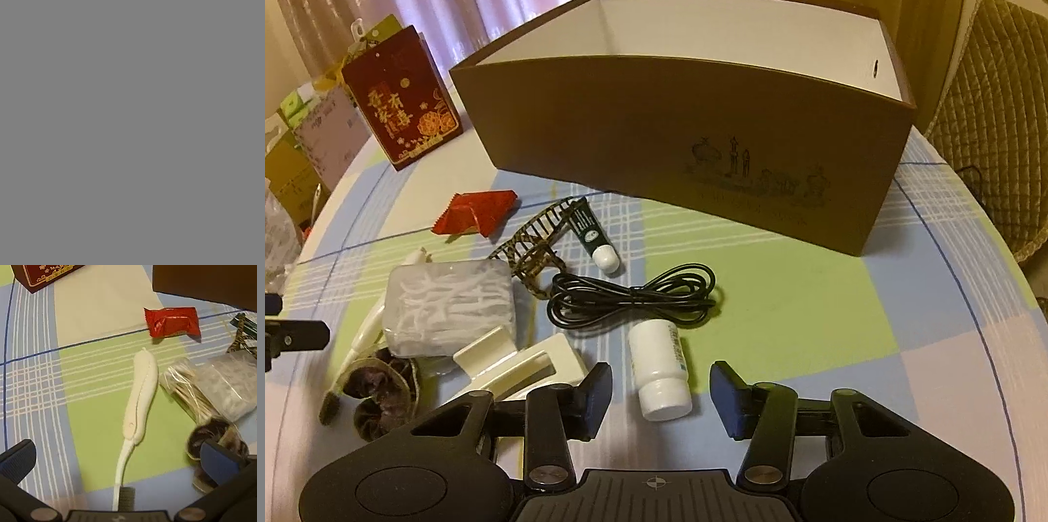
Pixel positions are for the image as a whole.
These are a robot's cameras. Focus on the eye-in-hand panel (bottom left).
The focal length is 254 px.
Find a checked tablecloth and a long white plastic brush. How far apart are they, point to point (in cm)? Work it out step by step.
Checked tablecloth: at (91, 300), depth ~ 34.2 cm
Long white plastic brush: at (140, 398), depth ~ 24.4 cm
Offset in the image plane ~ 14.3 cm
Depth offset = 34.2 - 24.4 = 9.8 cm
Straight-line distance = sqrt(offset in the image plane**2 + depth offset**2) = sqrt(14.3**2 + 9.8**2) = 17.3 cm
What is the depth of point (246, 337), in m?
0.26
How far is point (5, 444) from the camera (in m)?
0.24
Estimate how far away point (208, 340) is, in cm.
29.5
